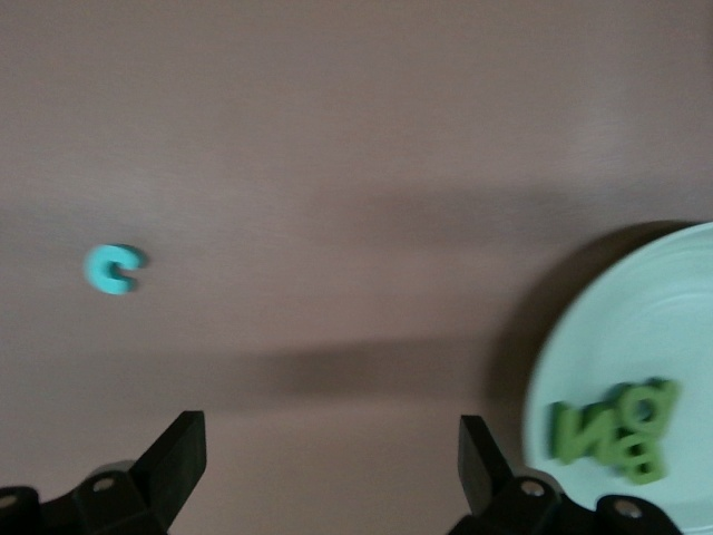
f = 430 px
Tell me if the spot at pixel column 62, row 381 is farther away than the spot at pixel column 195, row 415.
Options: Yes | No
Yes

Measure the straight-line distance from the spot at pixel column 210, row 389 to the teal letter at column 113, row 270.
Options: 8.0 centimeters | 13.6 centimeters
8.0 centimeters

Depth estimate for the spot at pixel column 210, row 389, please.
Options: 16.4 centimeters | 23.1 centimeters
23.1 centimeters

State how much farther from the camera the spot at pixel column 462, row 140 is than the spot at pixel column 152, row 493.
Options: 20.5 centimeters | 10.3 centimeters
10.3 centimeters

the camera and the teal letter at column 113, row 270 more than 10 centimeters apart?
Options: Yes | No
Yes

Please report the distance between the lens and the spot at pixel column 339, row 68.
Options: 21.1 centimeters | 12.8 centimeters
21.1 centimeters

